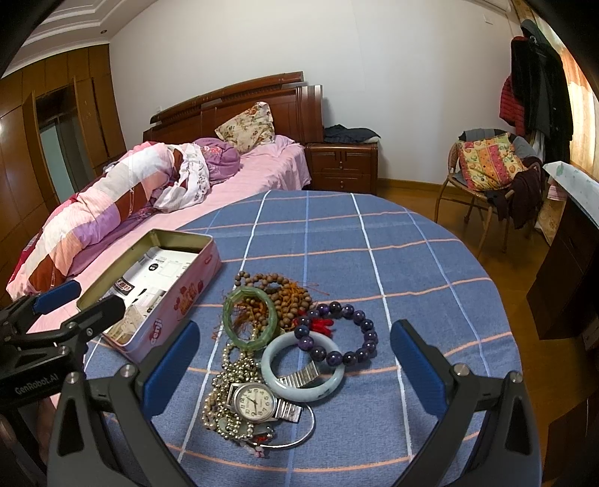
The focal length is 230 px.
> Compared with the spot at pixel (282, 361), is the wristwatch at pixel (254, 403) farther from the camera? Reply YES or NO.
NO
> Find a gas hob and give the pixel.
not in the image
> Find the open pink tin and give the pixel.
(164, 299)
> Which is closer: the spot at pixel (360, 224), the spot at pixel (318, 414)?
the spot at pixel (318, 414)
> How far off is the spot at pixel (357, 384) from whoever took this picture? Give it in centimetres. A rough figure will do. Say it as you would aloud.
seventeen centimetres
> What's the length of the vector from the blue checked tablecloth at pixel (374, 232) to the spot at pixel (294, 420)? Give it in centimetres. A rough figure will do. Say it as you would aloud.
twenty-eight centimetres
